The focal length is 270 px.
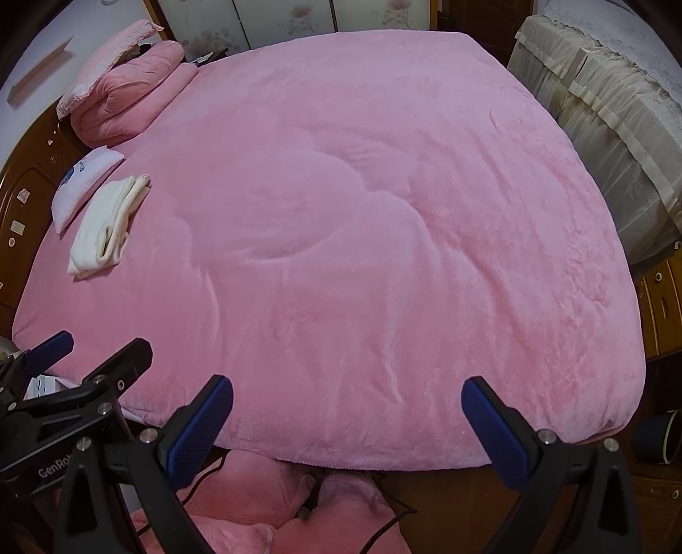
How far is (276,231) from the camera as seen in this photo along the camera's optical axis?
1.363ft

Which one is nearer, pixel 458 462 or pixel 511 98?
pixel 458 462

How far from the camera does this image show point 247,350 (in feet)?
1.14

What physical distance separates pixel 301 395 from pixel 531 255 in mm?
387

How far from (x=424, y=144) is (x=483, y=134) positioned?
0.484 feet

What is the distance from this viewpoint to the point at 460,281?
13.50 inches

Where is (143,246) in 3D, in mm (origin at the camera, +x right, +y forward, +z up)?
(-429, 474, 74)

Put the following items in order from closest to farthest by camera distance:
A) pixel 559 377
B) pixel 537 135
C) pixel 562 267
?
pixel 559 377, pixel 562 267, pixel 537 135

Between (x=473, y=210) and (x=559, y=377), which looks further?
(x=473, y=210)

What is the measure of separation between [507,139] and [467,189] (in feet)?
0.72

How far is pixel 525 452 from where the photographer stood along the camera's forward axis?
0.190 ft

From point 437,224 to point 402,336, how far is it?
18.1cm

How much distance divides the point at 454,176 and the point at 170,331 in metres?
0.54

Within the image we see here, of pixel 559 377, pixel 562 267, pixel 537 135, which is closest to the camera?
pixel 559 377

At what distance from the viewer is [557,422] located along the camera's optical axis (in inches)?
9.42

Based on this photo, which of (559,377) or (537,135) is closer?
(559,377)

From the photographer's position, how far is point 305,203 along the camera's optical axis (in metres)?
0.43

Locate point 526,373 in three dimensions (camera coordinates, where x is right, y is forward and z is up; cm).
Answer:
(24.0, 27.4, -12.0)

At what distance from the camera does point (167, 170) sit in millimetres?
587

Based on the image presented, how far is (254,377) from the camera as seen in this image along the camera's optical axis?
0.33m

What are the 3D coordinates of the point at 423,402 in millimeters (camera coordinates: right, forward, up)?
(98, 289, -149)

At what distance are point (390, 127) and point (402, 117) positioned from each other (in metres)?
0.05

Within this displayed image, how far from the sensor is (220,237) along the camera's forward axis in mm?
431
